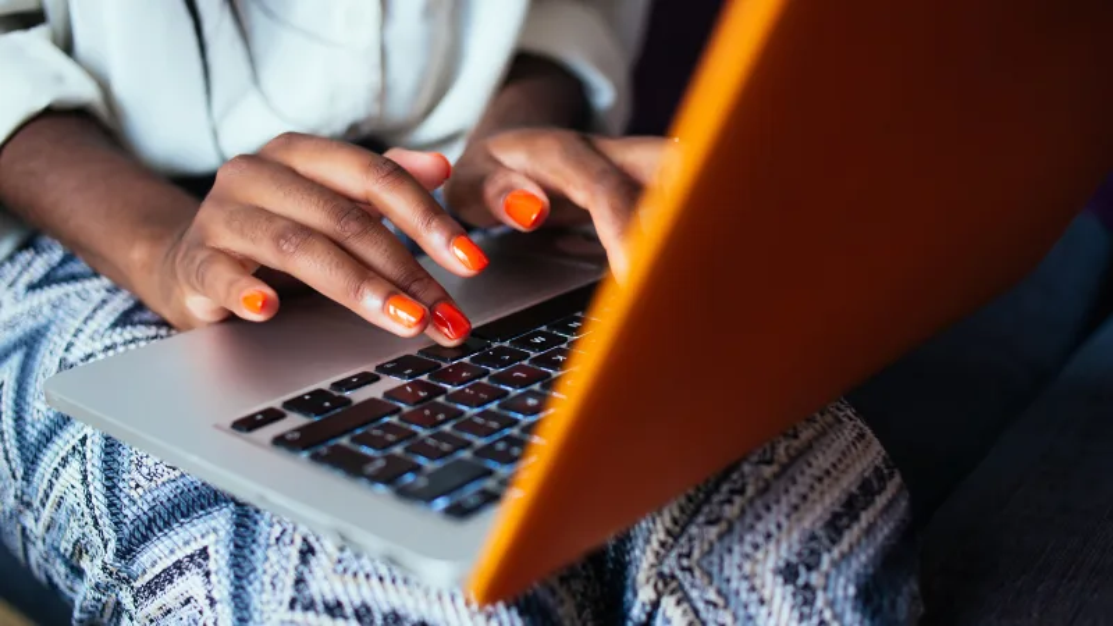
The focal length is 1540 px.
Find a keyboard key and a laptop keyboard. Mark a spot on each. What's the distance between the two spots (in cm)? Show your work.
Keyboard key: pixel (334, 426), depth ≈ 47.4 cm
Laptop keyboard: pixel (443, 411), depth ≈ 48.6 cm
Offset across the image ≈ 3.3 cm
Depth offset = 48.6 - 47.4 = 1.2 cm
Total distance = √(offset across the image² + depth offset²) = √(3.3² + 1.2²) = 3.5 cm
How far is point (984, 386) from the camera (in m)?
0.722
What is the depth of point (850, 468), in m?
0.493
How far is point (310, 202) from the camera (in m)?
0.554
